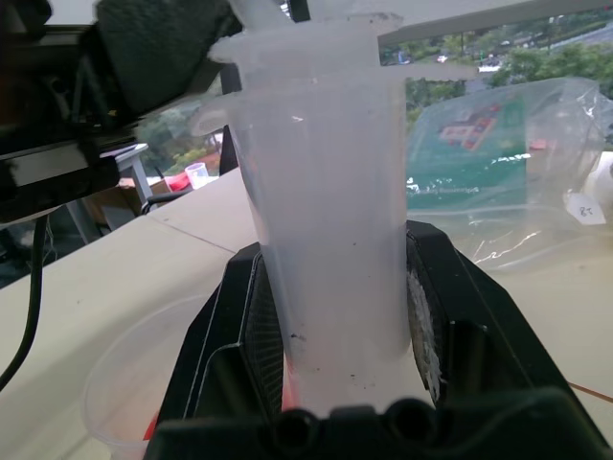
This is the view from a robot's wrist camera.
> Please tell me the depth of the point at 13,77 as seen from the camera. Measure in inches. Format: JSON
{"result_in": 4.1}
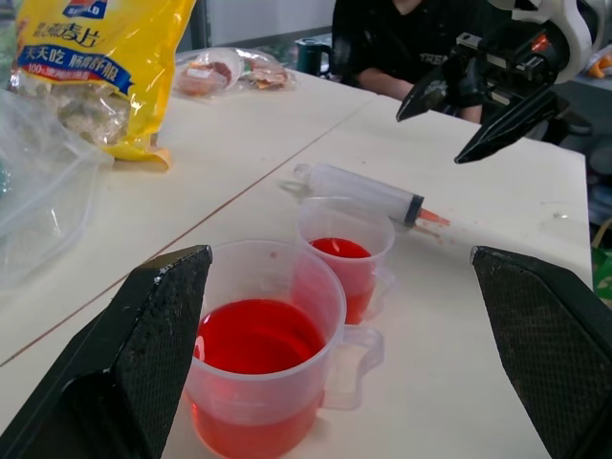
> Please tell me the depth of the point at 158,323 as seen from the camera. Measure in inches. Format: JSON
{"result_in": 2.7}
